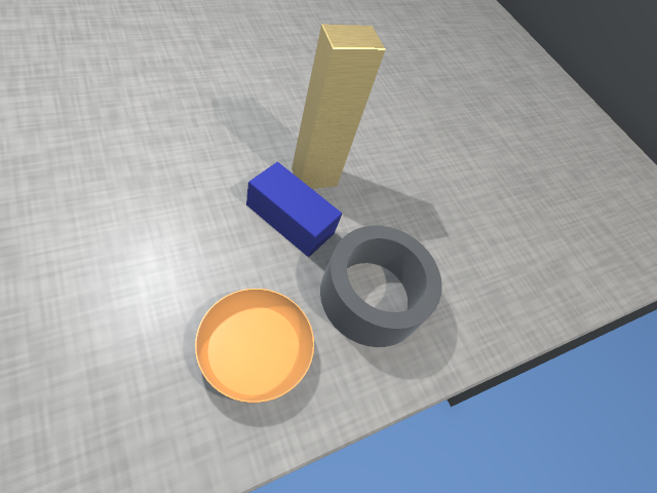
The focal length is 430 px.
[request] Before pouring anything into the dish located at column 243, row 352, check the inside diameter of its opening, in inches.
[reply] 3.8
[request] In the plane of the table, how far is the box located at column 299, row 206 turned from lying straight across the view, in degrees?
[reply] 39
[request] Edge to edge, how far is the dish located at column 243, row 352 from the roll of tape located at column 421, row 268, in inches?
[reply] 1.0
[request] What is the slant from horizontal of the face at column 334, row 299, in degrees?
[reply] 89
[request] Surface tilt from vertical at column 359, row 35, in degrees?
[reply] 90
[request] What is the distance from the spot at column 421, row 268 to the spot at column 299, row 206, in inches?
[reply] 5.2
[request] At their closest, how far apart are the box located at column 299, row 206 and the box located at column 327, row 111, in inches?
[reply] 0.6
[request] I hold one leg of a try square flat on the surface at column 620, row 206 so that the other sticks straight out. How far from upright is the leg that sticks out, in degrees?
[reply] 0
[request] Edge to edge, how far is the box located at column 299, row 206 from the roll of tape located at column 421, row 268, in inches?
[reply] 0.8
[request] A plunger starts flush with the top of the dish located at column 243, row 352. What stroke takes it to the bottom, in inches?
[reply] 0.7
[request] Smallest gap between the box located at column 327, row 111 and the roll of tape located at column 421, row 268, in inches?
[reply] 3.5
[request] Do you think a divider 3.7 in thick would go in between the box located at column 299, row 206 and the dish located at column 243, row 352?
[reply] No.
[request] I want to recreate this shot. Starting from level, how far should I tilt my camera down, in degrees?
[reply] 56
